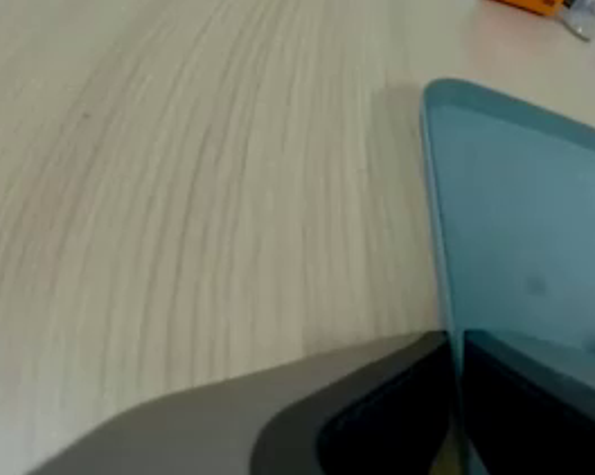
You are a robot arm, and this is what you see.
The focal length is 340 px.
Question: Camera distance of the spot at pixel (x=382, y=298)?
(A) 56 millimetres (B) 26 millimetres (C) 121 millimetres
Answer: (C) 121 millimetres

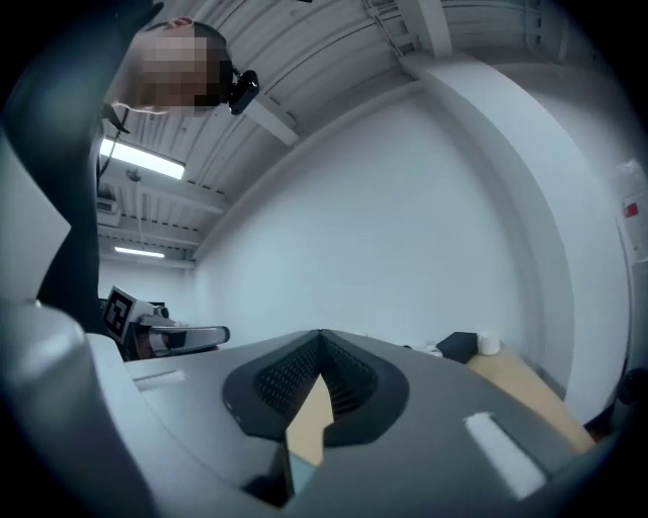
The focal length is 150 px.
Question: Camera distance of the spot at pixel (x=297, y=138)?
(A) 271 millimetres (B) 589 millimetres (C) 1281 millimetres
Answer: (C) 1281 millimetres

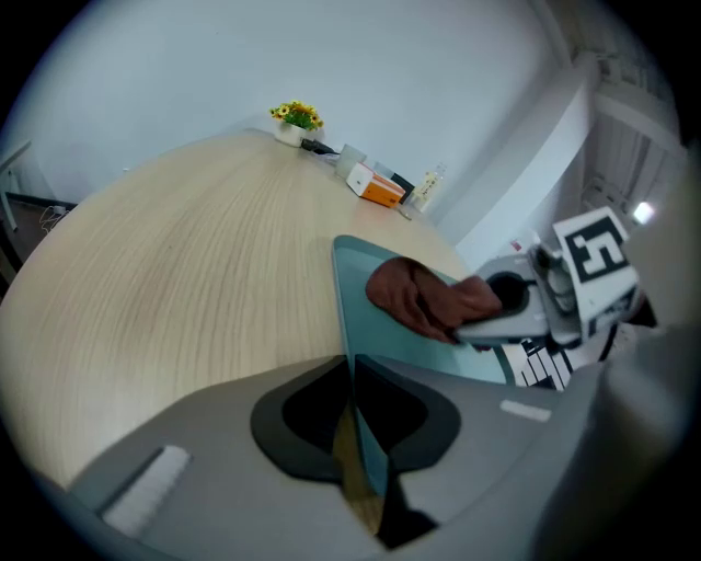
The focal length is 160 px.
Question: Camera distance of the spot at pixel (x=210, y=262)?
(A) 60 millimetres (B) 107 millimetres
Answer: (B) 107 millimetres

